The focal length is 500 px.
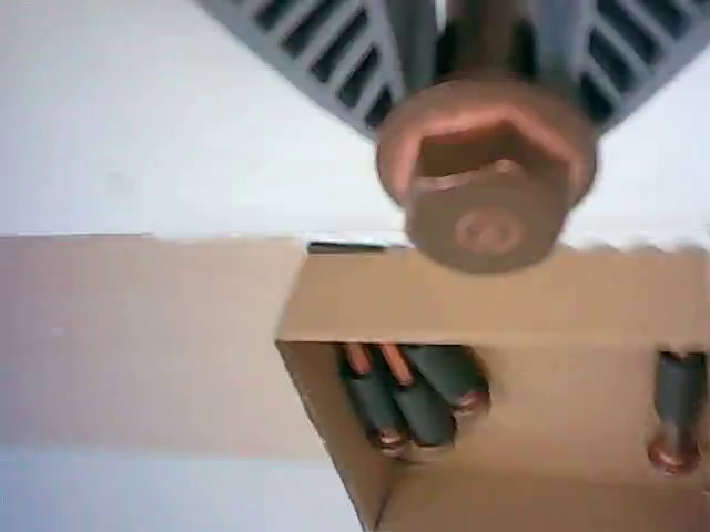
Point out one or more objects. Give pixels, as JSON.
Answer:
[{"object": "copper bolt", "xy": [484, 183]}]

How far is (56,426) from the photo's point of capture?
0.26 meters

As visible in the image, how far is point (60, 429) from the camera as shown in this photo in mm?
257

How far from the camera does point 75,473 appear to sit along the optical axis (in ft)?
0.81

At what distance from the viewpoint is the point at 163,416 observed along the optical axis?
274 millimetres
